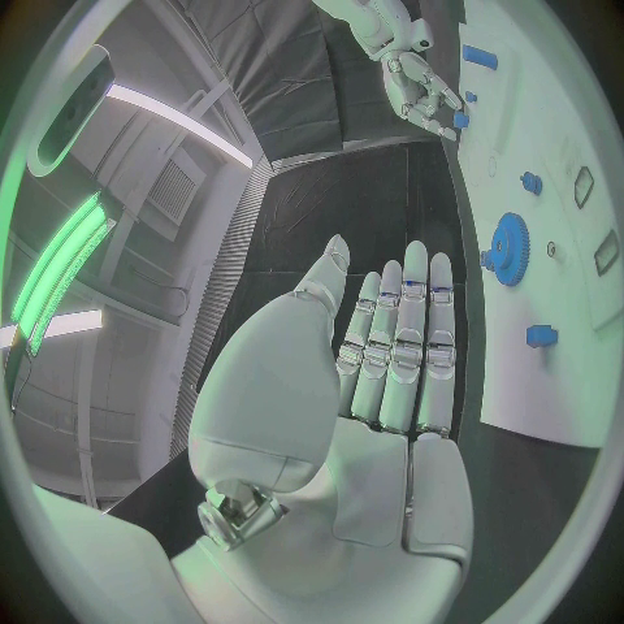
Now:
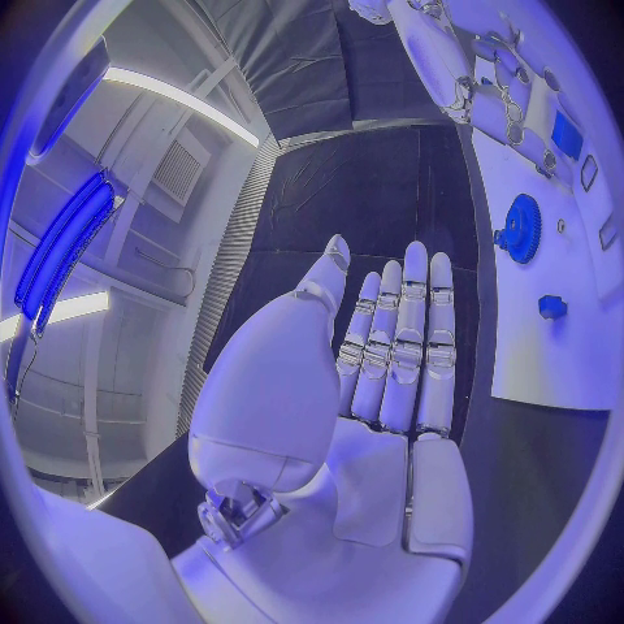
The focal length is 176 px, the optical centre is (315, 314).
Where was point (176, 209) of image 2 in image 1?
[171, 229]
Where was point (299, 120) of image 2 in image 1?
[291, 141]
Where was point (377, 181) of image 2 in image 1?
[367, 200]
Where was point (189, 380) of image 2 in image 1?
[182, 401]
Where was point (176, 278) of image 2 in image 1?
[170, 298]
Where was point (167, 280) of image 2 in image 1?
[161, 299]
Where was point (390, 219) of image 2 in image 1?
[380, 237]
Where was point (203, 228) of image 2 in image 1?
[197, 248]
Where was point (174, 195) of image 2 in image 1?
[169, 214]
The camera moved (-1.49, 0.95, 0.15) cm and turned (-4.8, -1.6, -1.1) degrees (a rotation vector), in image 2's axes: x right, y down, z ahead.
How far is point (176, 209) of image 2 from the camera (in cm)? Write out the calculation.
Match in image 1: (171, 229)
Lens distortion: too large to triangulate
Estimated depth ≈ 146.1 cm
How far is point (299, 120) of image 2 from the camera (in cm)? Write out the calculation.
Match in image 1: (291, 141)
Lens distortion: too large to triangulate
Estimated depth ≈ 102.1 cm
